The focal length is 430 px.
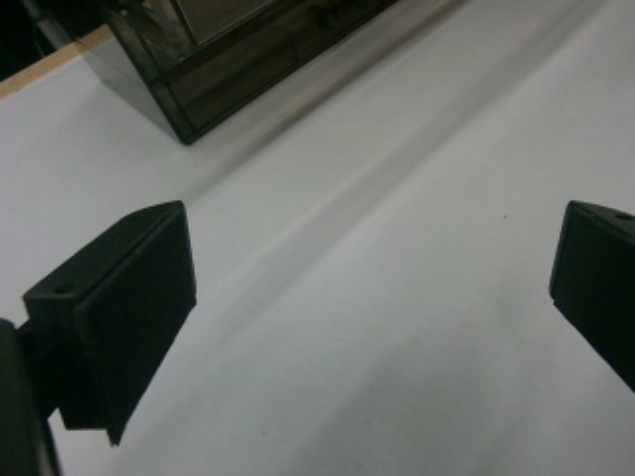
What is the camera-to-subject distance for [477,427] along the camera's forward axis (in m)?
0.112

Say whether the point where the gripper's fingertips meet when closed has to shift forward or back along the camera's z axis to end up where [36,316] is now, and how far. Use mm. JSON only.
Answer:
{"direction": "back", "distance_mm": 44}

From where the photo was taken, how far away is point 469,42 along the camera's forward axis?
227mm

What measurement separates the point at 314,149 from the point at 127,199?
0.095m

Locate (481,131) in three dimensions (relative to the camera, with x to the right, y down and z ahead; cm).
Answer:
(7.1, -4.6, 18.1)

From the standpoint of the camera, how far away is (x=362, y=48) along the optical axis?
251mm

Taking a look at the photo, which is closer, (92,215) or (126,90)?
(92,215)

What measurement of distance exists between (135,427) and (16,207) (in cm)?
16.2

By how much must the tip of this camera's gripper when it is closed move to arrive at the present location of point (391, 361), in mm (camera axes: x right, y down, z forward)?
(6, 36, 19)

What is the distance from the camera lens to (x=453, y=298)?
13.7cm

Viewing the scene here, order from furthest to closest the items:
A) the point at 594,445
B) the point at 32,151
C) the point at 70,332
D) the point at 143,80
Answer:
1. the point at 32,151
2. the point at 143,80
3. the point at 594,445
4. the point at 70,332

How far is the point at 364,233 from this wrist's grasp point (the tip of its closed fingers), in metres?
0.053

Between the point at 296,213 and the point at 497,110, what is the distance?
0.330 feet

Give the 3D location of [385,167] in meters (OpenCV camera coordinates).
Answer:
(0.029, -0.030, 0.183)

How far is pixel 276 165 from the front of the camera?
0.666 ft

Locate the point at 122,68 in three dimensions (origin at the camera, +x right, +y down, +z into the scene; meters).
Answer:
(-0.097, -0.085, 0.221)

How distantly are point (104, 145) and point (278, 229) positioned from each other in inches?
5.57

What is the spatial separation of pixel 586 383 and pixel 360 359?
0.207 feet

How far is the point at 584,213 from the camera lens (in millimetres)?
83

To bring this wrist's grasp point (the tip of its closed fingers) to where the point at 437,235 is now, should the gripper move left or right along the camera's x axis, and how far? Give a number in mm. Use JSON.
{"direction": "right", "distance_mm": 27}

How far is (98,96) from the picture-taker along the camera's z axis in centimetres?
29.9

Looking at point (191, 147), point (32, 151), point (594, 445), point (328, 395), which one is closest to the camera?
point (594, 445)

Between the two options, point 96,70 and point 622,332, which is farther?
point 96,70

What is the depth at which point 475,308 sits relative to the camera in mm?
133

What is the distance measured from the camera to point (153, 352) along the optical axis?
3.29 inches

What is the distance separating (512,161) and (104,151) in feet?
0.709

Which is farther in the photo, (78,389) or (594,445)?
(594,445)
